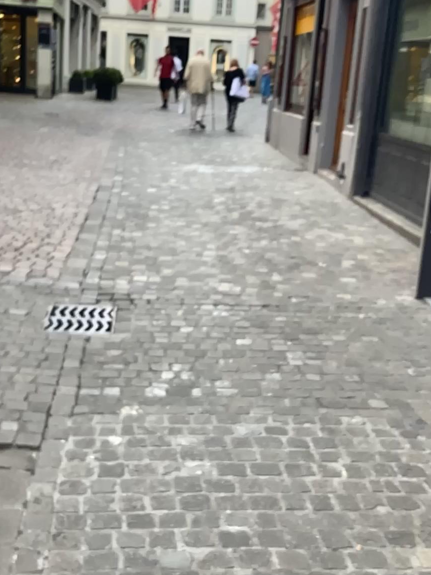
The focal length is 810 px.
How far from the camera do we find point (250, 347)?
4.10 meters

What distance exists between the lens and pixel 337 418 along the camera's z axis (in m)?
3.36

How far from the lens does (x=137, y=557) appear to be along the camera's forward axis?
234cm

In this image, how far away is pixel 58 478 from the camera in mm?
2745

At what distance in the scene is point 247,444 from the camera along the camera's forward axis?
308cm

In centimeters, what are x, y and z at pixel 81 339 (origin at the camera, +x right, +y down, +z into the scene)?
(-68, 26, 407)

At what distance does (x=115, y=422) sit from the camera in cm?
319

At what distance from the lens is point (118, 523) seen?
2.50 meters

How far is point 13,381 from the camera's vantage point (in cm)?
351

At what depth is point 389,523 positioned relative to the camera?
261 centimetres
